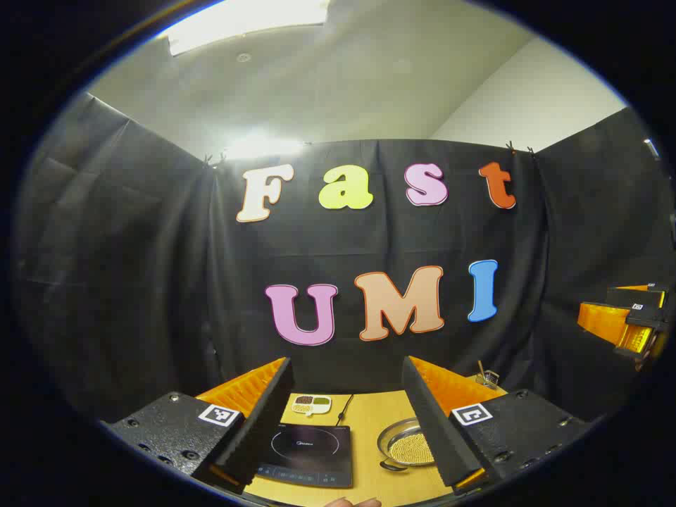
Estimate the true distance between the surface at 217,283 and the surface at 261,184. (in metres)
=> 0.528 m.
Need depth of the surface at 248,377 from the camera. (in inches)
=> 4.3 in.
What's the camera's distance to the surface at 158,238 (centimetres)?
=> 65.7 cm.
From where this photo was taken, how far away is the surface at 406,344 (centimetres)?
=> 79.6 cm.
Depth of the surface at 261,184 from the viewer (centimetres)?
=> 93.1 cm.
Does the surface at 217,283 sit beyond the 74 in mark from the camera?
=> No.
